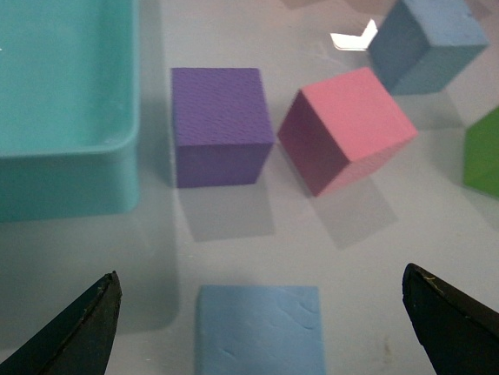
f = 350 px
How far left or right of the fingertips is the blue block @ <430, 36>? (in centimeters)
15.7 right
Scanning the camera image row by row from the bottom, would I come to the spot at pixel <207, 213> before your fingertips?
no
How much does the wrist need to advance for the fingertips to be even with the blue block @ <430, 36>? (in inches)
8.6
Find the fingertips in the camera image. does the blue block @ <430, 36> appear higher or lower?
higher
